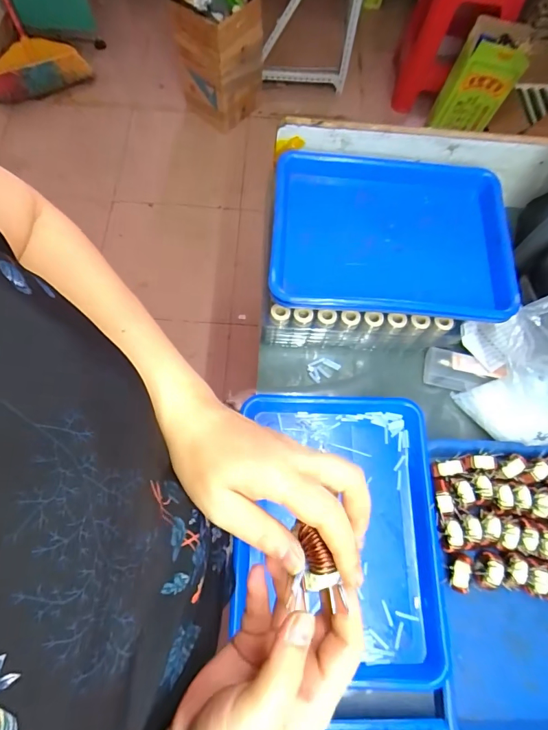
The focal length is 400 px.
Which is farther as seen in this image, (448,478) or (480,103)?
(480,103)

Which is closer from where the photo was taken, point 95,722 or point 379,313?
point 95,722

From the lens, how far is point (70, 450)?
168 millimetres

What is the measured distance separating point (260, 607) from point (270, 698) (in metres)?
0.054

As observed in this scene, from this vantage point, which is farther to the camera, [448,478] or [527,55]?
[527,55]

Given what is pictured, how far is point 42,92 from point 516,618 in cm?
222.9

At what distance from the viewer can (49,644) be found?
152 millimetres

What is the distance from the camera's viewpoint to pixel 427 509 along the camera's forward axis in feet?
1.677

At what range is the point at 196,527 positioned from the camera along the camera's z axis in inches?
10.96

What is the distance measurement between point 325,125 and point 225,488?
0.537m

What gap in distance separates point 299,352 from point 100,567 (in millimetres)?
474

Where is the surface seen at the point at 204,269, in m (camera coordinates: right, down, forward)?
(-0.271, -0.370, 1.550)

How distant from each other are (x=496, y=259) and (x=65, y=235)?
53.8 cm

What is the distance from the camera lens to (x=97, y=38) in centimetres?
165.8

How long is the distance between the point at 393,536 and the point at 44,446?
46.6cm

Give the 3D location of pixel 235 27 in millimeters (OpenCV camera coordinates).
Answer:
(-123, -1067, 1261)

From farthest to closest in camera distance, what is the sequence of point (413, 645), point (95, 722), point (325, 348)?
point (325, 348)
point (413, 645)
point (95, 722)

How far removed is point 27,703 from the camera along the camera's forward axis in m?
0.142

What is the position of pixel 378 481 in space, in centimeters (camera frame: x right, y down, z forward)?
(13.9, 15.6, 53.1)

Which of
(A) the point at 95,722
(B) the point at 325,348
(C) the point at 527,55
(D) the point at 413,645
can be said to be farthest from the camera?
(C) the point at 527,55

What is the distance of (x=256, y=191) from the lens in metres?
1.460

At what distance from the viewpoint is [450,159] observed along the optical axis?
0.595 m

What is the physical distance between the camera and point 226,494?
0.241 m
